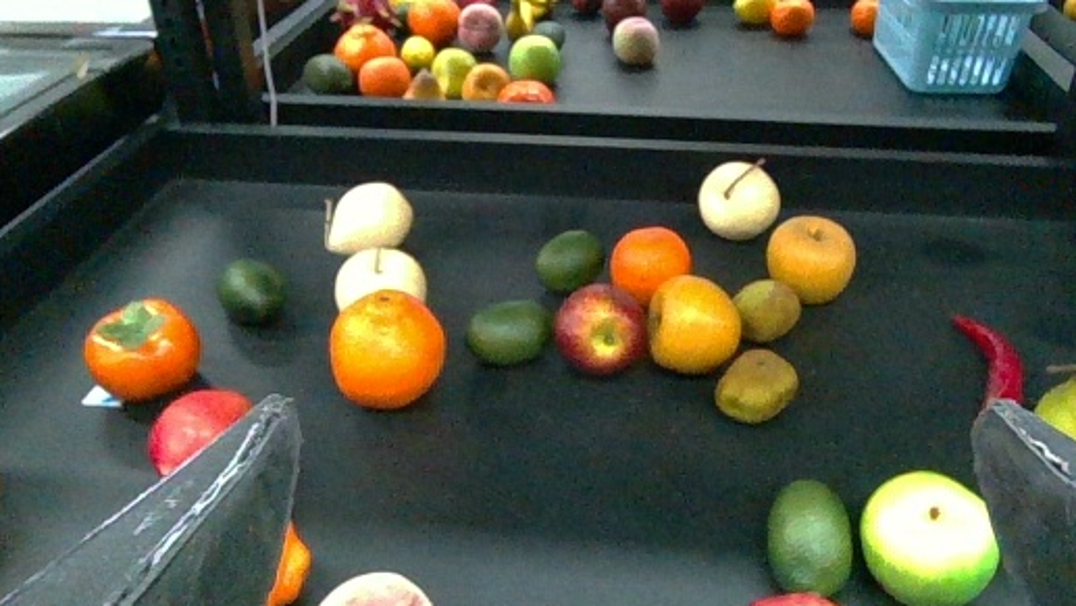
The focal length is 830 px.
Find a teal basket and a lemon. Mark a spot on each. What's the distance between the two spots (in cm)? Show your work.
Teal basket: pixel (948, 40), depth ≈ 129.0 cm
Lemon: pixel (754, 5), depth ≈ 164.7 cm
Gap across the image ≈ 27.1 cm
Depth gap = 164.7 - 129.0 = 35.7 cm
Total distance = √(gap across the image² + depth gap²) = √(27.1² + 35.7²) = 44.8 cm
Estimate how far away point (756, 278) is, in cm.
88.1
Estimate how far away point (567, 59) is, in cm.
150.1
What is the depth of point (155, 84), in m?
1.11
